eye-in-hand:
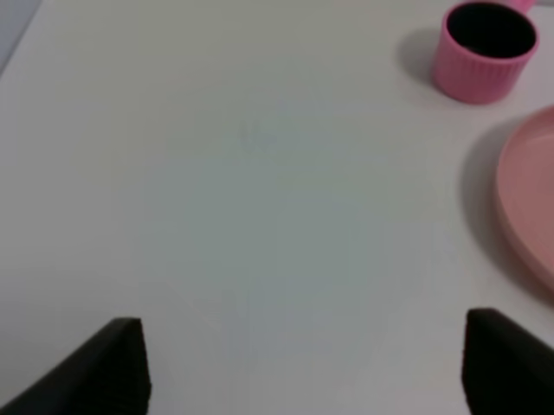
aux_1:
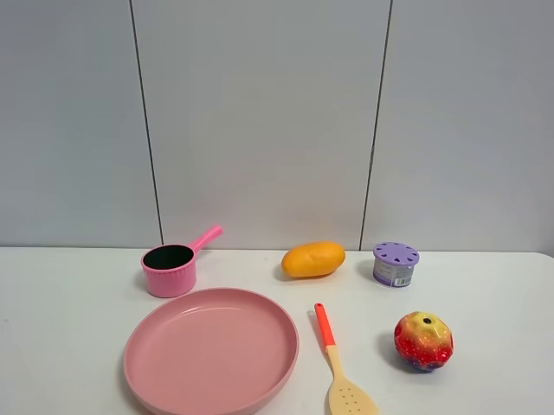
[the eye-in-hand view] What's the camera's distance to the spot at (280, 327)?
Close to 0.370 m.
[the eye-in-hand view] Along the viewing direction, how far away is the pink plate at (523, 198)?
Around 0.447 m.
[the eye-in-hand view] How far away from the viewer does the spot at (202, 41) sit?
Approximately 0.557 m.
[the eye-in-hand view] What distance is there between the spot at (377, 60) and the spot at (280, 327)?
About 0.321 m apart.
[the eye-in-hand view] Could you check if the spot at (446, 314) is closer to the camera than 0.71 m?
yes
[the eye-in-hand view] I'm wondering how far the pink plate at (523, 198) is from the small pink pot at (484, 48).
I'd say 0.184 m.
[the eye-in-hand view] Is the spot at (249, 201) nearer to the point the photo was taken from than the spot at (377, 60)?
yes
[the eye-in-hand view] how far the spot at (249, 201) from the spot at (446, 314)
About 0.176 m, straight-line.
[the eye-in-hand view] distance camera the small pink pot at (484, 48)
Somewhere near 0.542 m.
